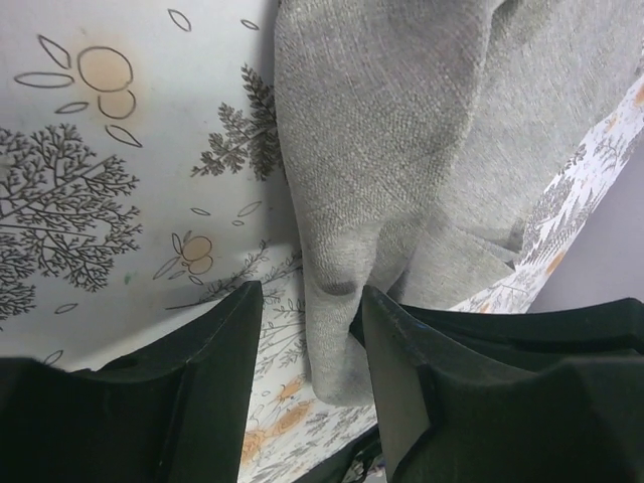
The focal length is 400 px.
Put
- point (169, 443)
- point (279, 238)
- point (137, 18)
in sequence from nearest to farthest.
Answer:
point (169, 443) → point (137, 18) → point (279, 238)

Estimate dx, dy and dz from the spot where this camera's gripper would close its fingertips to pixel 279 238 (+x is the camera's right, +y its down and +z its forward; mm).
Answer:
(-12, -20, 3)

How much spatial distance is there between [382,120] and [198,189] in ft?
0.187

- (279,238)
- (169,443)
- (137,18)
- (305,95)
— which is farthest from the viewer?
(279,238)

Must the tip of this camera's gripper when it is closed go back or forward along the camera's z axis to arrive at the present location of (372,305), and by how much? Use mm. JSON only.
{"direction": "back", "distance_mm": 30}

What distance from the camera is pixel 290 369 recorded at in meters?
0.218

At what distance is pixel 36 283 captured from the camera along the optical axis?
0.338 ft

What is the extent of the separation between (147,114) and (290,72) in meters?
0.038

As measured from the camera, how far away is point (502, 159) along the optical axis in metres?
0.237

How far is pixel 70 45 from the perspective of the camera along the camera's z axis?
0.262 feet

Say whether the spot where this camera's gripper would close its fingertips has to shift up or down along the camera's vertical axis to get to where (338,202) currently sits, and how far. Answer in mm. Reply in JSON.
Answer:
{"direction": "up", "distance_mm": 31}

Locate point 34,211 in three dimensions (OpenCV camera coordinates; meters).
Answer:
(-0.067, -0.008, 0.093)

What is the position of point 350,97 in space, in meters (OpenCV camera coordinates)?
(0.010, -0.039, 0.103)

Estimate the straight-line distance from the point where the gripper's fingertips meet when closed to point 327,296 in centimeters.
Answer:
1.2

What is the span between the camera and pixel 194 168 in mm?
113

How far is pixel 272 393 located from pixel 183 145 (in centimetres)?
15.9

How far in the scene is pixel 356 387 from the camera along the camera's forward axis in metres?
0.227

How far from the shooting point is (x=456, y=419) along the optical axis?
5.3 cm

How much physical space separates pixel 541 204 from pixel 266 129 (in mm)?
301

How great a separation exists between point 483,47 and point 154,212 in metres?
0.095

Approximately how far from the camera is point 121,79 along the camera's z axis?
0.089m

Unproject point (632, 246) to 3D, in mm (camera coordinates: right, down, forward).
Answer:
(403, 1, 494)

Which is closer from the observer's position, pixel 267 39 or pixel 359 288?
pixel 267 39

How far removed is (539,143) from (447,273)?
4.11 inches

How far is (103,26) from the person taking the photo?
8.2 centimetres
